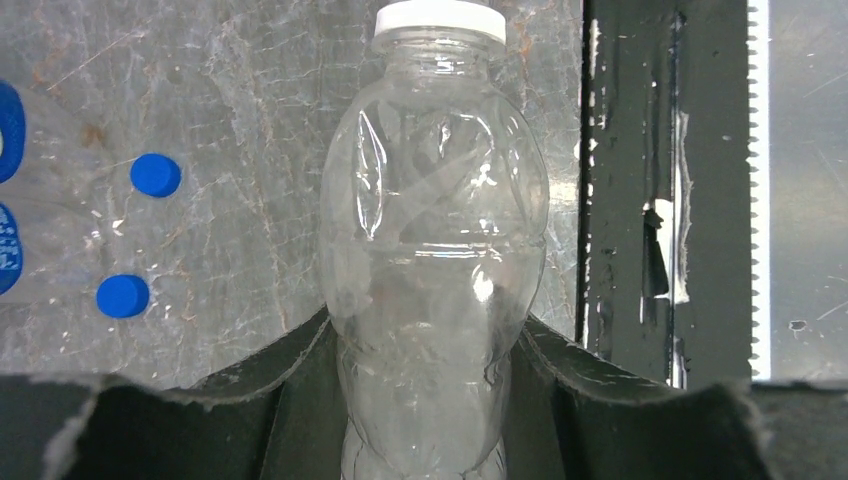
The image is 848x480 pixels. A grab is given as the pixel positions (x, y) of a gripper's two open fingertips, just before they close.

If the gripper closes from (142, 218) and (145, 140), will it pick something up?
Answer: Yes

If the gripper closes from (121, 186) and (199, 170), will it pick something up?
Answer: Yes

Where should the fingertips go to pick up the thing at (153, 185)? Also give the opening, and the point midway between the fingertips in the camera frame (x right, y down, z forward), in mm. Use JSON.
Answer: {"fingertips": [[146, 211], [174, 143]], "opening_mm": 52, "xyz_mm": [-194, -46, 309]}

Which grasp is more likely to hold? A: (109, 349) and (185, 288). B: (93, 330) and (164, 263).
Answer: B

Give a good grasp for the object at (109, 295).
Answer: [[126, 332], [127, 259]]

